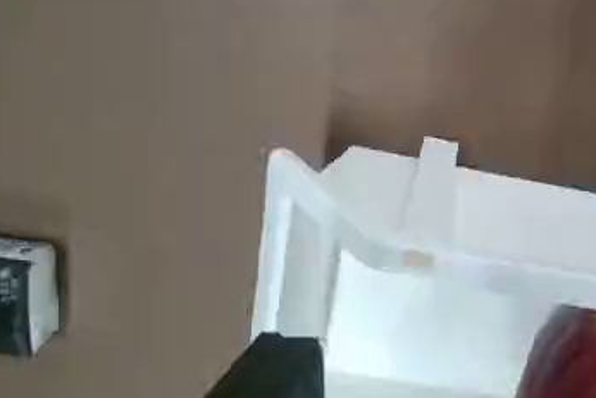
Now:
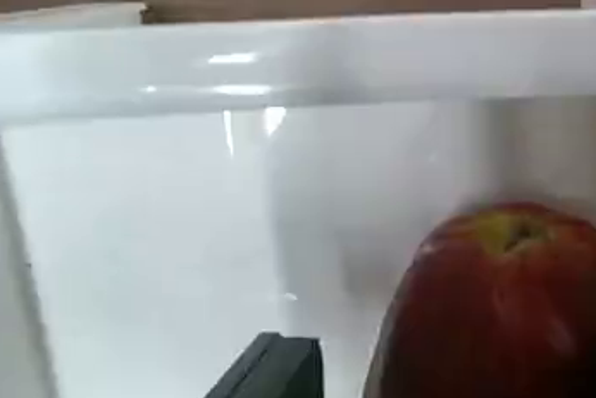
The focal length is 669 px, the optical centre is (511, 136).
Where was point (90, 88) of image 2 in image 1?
[546, 292]
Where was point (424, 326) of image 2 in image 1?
[580, 371]
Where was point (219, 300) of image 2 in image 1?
[437, 309]
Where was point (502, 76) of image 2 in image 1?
out of view
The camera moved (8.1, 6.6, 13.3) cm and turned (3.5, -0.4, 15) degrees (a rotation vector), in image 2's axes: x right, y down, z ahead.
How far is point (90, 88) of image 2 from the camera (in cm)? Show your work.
Match in image 1: (546, 292)
Lens distortion: small
With the camera's turn undone = (546, 292) rotated by (-3.5, 0.4, -15) degrees = (596, 320)
Disparity in x = 596 - 90 = 506 px
Pixels from centre = 596 - 511 = 85 px
Depth = (focal length · move right - pixels from centre · move ahead) / disparity = (669 · 8.1 - 85 · 13.3) / 506 = (5418.9 - 1130.5) / 506 = 4288.4 / 506 = 8.5 cm
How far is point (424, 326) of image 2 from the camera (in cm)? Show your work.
Match in image 1: (580, 371)
Lens distortion: small
With the camera's turn undone = (580, 371) rotated by (-3.5, 0.4, -15) degrees = (652, 390)
Disparity in x = 652 - 424 = 228 px
Pixels from centre = 652 - 511 = 141 px
Depth = (focal length · move right - pixels from centre · move ahead) / disparity = (669 · 8.1 - 141 · 13.3) / 228 = (5418.9 - 1875.3) / 228 = 3543.6 / 228 = 15.5 cm
